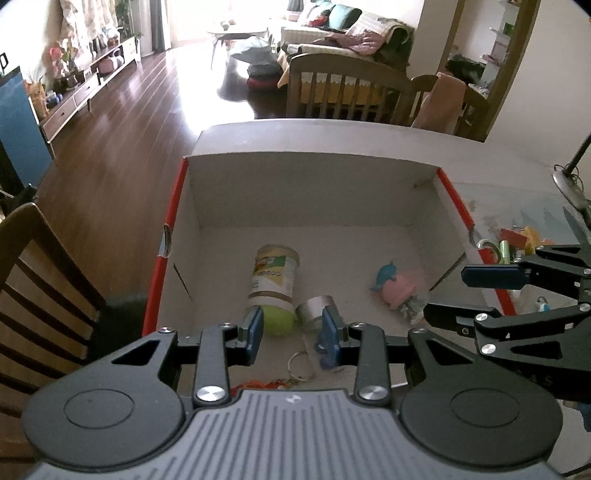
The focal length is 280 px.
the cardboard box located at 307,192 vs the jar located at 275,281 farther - The cardboard box.
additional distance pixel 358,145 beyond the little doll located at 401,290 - 20.0 centimeters.
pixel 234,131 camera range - 46.8 centimeters.
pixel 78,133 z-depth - 178.4 centimeters.
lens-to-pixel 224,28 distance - 239.2 centimeters.
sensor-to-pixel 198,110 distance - 203.2 centimeters.
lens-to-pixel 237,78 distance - 248.9 centimeters.
